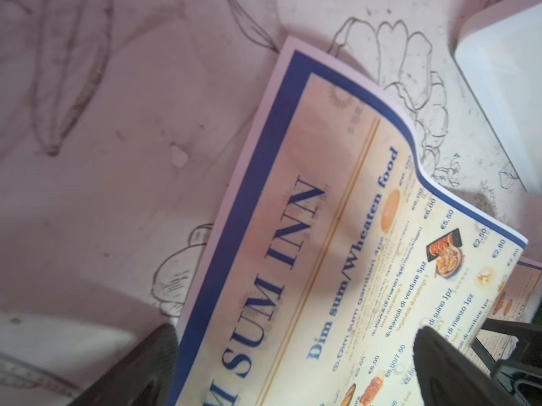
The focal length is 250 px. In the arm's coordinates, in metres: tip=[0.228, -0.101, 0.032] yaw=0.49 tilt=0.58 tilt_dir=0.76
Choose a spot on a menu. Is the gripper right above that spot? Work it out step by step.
Menu: pixel (347, 255)
Spot straight below the gripper: (282, 319)
Error right in the picture ≈ 0.031 m
Error up in the picture ≈ 0.020 m
Picture right, in the arm's axes = (cos(yaw), sin(yaw)) = (cos(0.49), sin(0.49)) = (0.882, 0.471)
Picture up, in the arm's axes = (-sin(yaw), cos(yaw)) = (-0.471, 0.882)
Move = error right · picture right + error up · picture up = 0.031 · (0.882, 0.471) + 0.020 · (-0.471, 0.882) = (0.018, 0.032) m
Goal = tip + move = (0.228, -0.101) + (0.018, 0.032) = (0.246, -0.069) m
Distance to move = √(0.018² + 0.032²) = 0.037 m
Lined up (within 0.02 m)? 0.037 ≥ 0.02, so no
